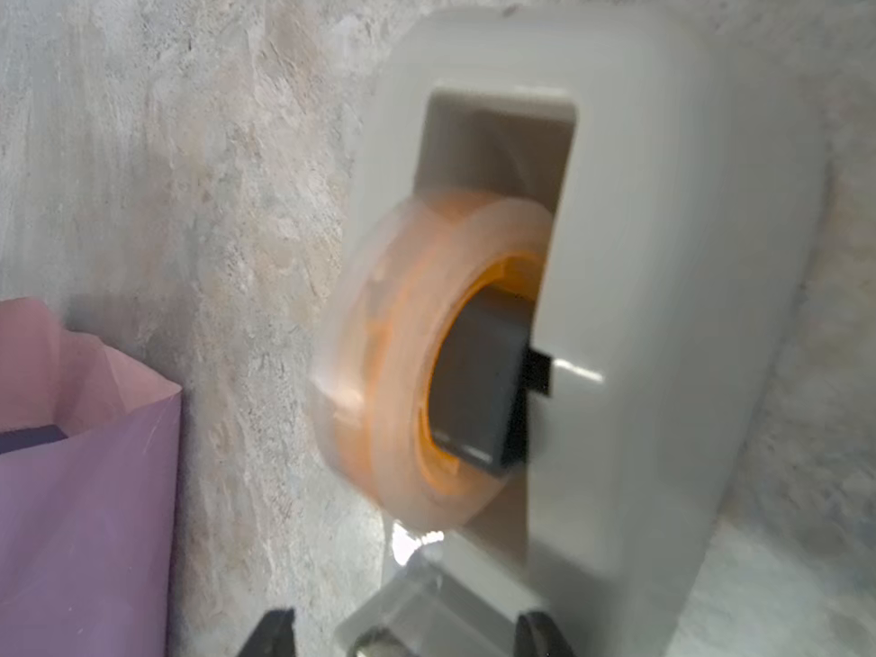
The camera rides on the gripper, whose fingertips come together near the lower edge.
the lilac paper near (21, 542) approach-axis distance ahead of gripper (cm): 7.6
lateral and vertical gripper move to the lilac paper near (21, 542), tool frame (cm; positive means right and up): -11.7, -6.0
